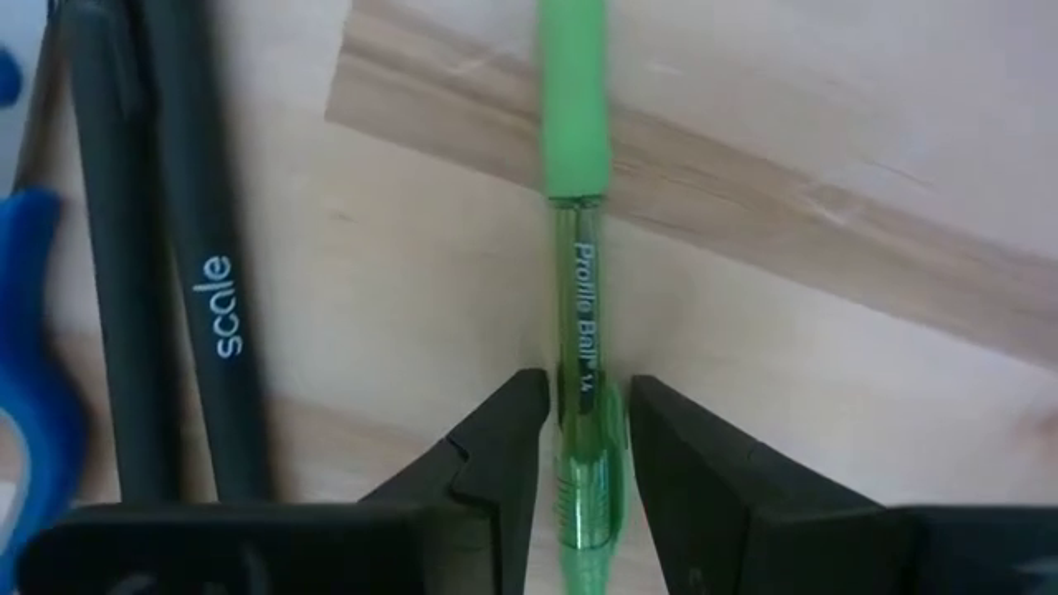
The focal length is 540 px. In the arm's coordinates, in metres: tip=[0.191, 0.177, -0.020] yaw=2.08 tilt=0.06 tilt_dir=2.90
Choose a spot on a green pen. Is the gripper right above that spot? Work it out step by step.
Green pen: pixel (574, 134)
Going straight down, the gripper lands at: (581, 393)
Gap right in the picture ≈ -0.003 m
Gap up in the picture ≈ 0.050 m
Picture right, in the arm's axes = (cos(yaw), sin(yaw)) = (cos(2.08), sin(2.08)) = (-0.487, 0.873)
Picture up, in the arm's axes = (-sin(yaw), cos(yaw)) = (-0.873, -0.487)
Move = gap right × picture right + gap up × picture up = -0.003 × (-0.487, 0.873) + 0.050 × (-0.873, -0.487) = (-0.042, -0.027) m
Target = tip + move = (0.191, 0.177) + (-0.042, -0.027) = (0.149, 0.150) m
Distance to move = √((-0.042)² + (-0.027)²) = 0.050 m
Lined up (within 0.02 m)? 0.050 ≥ 0.02, so no
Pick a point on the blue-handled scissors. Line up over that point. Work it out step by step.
Blue-handled scissors: pixel (42, 410)
Going straight down, the gripper lands at: (581, 393)
Gap right in the picture ≈ -0.099 m
Gap up in the picture ≈ 0.001 m
Picture right, in the arm's axes = (cos(yaw), sin(yaw)) = (cos(2.08), sin(2.08)) = (-0.487, 0.873)
Picture up, in the arm's axes = (-sin(yaw), cos(yaw)) = (-0.873, -0.487)
Move = gap right × picture right + gap up × picture up = -0.099 × (-0.487, 0.873) + 0.001 × (-0.873, -0.487) = (0.047, -0.087) m
Target = tip + move = (0.191, 0.177) + (0.047, -0.087) = (0.238, 0.090) m
Distance to move = √(0.047² + (-0.087)²) = 0.099 m
Lined up already (within 0.02 m)? 0.099 ≥ 0.02, so no
